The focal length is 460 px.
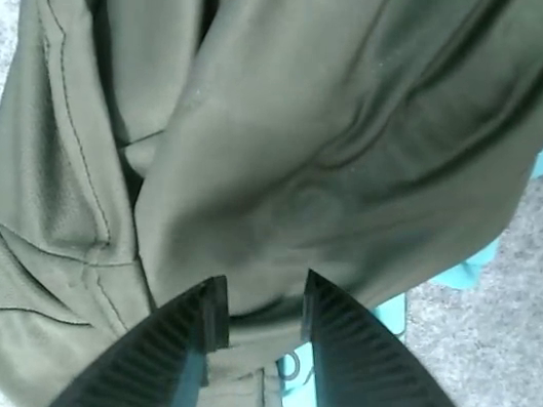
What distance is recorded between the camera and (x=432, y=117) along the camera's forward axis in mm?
120

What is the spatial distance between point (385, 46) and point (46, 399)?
176mm

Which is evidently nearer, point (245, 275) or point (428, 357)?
point (245, 275)

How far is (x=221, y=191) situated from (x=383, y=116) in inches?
1.77

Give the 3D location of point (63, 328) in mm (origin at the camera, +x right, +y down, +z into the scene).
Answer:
(-70, 42, 154)

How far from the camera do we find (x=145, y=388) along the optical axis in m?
0.088

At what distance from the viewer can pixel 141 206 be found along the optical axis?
116 mm

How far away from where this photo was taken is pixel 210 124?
0.347 feet

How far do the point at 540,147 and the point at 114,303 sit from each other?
12.1cm

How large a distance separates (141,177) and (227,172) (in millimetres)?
23

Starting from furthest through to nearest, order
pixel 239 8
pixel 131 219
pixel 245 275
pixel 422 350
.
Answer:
pixel 422 350, pixel 245 275, pixel 131 219, pixel 239 8

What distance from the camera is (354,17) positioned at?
10.4 centimetres

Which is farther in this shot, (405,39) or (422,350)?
(422,350)

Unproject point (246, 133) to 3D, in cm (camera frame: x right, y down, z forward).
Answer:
(-0.6, -1.6, 10.8)

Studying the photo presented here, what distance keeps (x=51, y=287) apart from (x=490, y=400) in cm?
18.9

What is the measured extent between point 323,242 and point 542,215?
98 mm

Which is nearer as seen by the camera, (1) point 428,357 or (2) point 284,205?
(2) point 284,205

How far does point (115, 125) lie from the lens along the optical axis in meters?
0.117

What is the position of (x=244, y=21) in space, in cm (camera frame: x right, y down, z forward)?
(-0.6, -3.8, 9.6)

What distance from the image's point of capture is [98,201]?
0.121m

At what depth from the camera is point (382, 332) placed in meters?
0.103

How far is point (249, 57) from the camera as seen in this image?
0.328 ft

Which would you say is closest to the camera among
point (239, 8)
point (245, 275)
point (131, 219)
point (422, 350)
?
point (239, 8)
